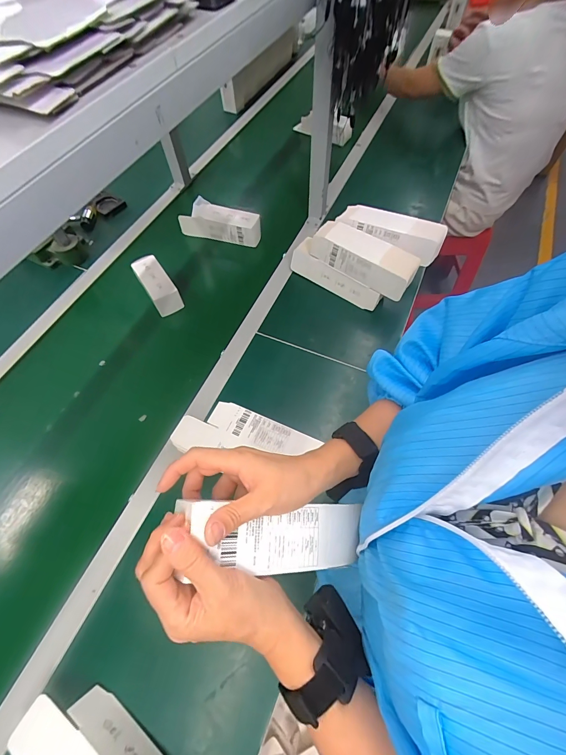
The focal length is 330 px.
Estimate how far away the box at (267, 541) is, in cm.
29.8
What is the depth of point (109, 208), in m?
0.915
